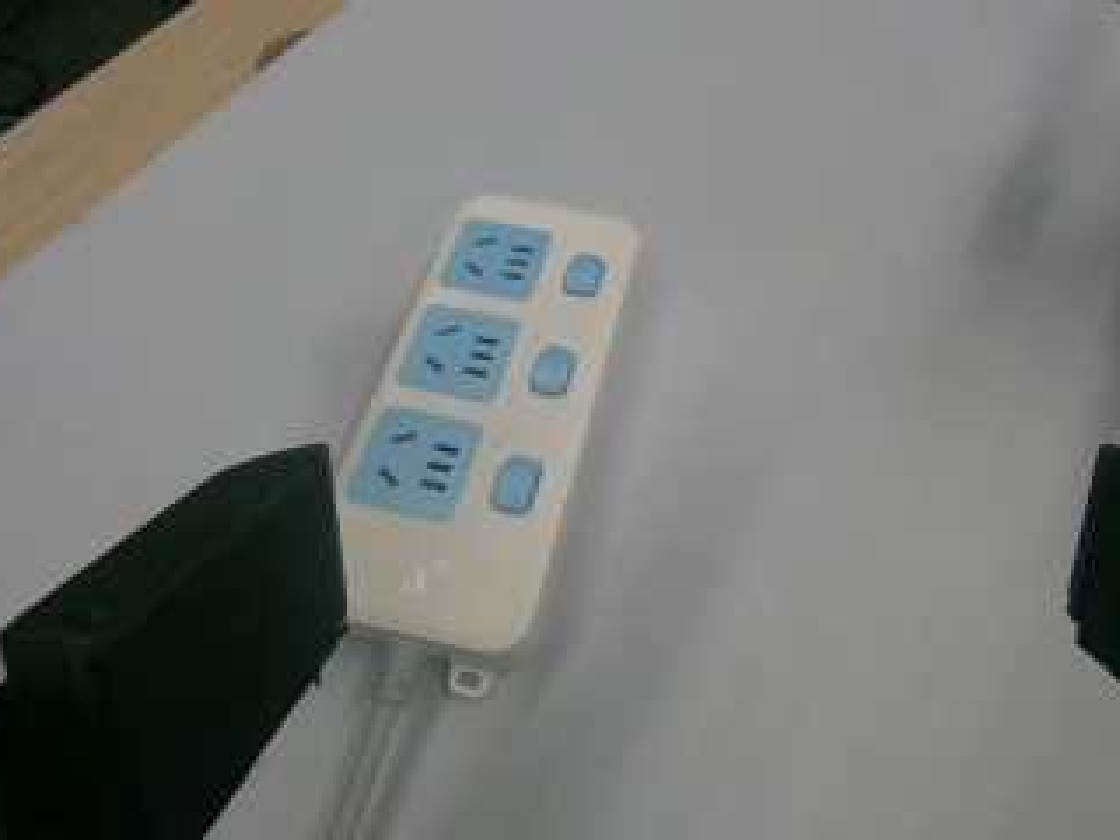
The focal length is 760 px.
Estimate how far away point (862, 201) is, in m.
0.335
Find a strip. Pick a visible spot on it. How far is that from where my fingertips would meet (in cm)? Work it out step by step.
Where the fingertips would meet: at (702, 470), depth: about 11.4 cm
Strip: at (481, 411), depth: about 24.5 cm
Ahead = object depth - fingertip depth = 24.5 - 11.4 = 13.1 cm
Right of the fingertips: about -6.0 cm
Down from the fingertips: about -1.0 cm
Total distance = sqrt(ahead^2 + right^2 + down^2) = sqrt(13.1^2 + (-6.0)^2 + (-1.0)^2) = 14.4 cm
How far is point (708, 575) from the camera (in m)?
0.252
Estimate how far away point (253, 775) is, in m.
0.218
